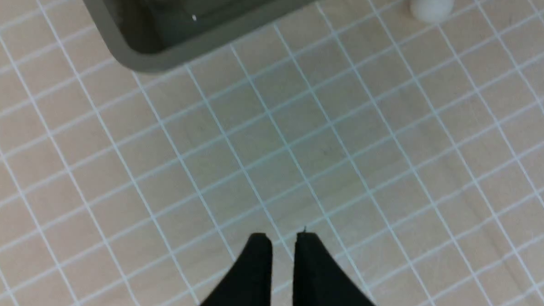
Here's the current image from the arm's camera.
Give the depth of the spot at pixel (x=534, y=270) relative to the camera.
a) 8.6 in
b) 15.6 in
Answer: b
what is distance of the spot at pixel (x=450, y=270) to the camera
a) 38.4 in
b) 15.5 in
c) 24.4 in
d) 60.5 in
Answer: b
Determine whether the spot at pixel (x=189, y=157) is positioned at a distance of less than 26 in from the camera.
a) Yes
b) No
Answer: a
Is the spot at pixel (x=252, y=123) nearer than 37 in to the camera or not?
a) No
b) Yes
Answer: b
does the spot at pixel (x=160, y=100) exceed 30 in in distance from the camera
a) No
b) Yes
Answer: a
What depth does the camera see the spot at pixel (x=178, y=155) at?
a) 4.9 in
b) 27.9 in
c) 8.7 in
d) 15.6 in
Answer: d
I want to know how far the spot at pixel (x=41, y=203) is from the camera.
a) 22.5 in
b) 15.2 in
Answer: b
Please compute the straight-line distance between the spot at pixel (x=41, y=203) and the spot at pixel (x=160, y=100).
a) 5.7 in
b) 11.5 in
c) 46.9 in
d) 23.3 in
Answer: a
